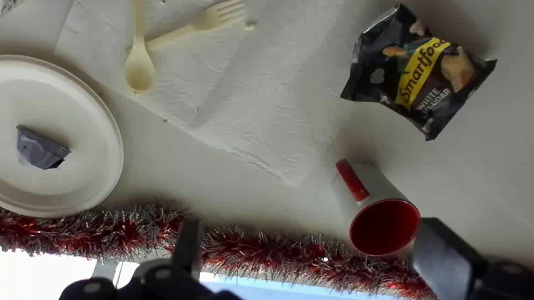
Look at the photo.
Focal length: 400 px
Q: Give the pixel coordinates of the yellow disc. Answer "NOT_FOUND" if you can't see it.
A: NOT_FOUND
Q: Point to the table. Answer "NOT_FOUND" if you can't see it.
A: (527, 125)
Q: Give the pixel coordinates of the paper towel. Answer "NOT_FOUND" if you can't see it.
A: (264, 85)
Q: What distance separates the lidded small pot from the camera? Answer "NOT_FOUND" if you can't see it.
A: NOT_FOUND
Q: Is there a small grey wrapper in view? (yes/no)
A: yes
